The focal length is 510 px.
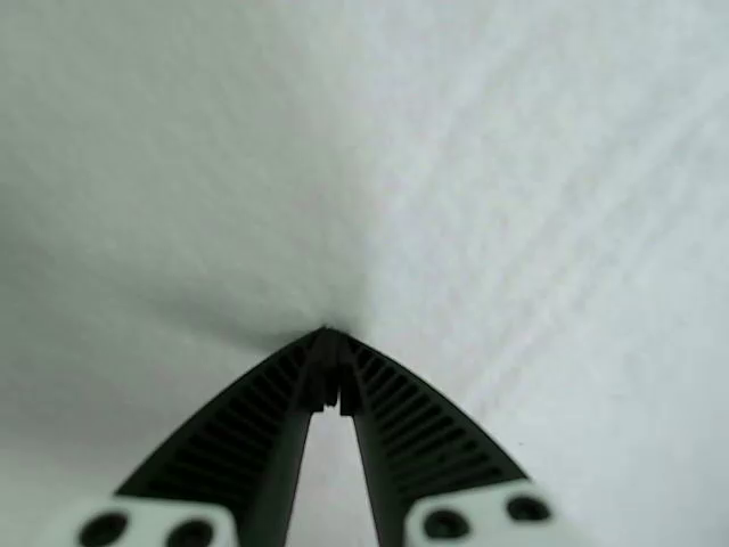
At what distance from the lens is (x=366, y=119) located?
0.113 m

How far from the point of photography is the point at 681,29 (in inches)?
4.48

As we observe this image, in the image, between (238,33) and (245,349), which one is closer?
(238,33)

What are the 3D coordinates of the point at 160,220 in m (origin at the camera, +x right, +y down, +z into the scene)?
(-0.046, -0.012, 0.117)

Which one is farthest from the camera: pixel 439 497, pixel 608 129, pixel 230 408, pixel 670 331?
pixel 670 331

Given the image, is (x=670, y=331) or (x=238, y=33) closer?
(x=238, y=33)

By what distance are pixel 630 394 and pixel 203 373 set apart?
0.142 metres

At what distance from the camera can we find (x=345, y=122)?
113 mm

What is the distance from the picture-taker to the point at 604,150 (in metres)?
0.127

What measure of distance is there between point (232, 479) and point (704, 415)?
7.26 inches

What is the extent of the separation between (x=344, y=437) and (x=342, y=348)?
51 mm

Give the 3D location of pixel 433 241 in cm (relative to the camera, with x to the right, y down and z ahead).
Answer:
(1.8, -0.8, 13.2)

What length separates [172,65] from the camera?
0.328 feet

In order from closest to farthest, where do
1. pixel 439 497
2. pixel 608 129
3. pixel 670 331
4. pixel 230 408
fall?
pixel 439 497
pixel 230 408
pixel 608 129
pixel 670 331

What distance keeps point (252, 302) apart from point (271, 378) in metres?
0.028

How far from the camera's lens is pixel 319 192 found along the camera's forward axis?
0.396ft

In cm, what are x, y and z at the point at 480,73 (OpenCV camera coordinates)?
(2.5, -4.3, 11.2)

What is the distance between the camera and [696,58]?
4.63 inches

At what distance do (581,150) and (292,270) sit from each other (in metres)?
0.077

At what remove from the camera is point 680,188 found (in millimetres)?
136

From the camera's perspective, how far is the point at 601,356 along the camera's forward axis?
0.166 metres

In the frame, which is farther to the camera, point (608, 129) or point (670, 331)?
point (670, 331)

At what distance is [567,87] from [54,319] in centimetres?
13.3
